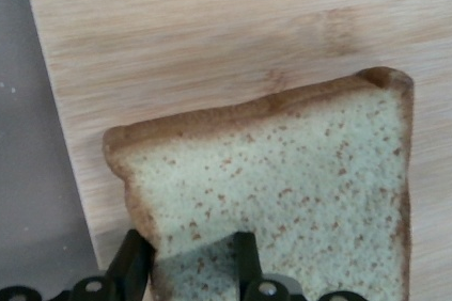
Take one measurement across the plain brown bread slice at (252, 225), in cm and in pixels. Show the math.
Physical span ≈ 10.1 cm
Endpoints: (155, 248), (408, 190)
Span in pixels = √((408 − 155)² + (248 − 190)²) = 260 px
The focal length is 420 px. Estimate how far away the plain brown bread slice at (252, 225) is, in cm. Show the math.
Distance = focal length × physical span ÷ span in pixels = 420 × 10.1 ÷ 260 = 16.3 cm
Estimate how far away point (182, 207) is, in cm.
14.7
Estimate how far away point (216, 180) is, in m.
0.148
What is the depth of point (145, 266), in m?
0.153
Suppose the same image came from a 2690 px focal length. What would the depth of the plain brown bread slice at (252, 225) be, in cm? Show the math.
Distance = focal length × physical span ÷ span in pixels = 2690 × 10.1 ÷ 260 = 104.5 cm
